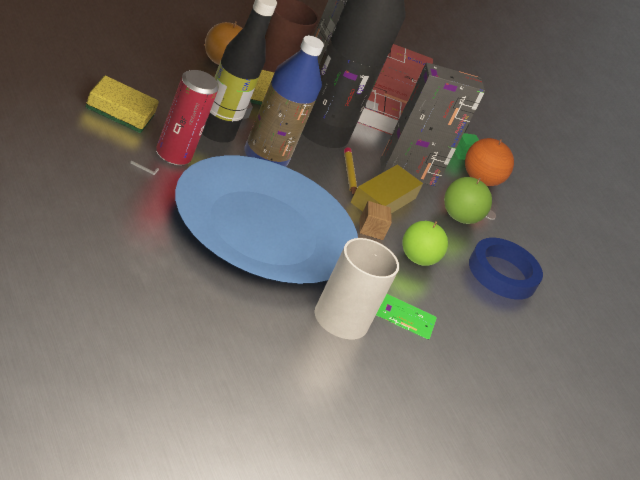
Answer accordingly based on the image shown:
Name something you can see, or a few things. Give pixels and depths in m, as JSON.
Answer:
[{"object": "block", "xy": [375, 220], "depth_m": 2.123}, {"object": "box", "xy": [433, 122], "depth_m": 2.230}]

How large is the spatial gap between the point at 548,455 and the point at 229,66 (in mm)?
702

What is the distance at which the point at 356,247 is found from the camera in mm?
1941

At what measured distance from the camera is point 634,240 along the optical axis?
94.30 inches

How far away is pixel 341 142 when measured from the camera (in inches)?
90.06

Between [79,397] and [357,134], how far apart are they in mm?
805

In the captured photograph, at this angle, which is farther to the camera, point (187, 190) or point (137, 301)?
point (187, 190)

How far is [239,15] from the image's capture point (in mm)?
2499

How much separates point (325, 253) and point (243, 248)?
0.121m

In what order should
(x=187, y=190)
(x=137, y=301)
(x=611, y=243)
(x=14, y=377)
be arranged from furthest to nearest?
(x=611, y=243), (x=187, y=190), (x=137, y=301), (x=14, y=377)

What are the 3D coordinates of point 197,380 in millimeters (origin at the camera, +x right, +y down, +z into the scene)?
(-147, 168, 1787)

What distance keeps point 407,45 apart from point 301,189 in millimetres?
585

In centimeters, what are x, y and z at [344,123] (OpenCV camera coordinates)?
(3.7, -17.7, 226.0)

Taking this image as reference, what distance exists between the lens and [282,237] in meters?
2.059

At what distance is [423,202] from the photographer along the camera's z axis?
2.261m

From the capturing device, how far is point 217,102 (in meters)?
2.153

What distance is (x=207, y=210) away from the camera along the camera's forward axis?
2043 mm

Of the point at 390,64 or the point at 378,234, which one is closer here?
the point at 378,234
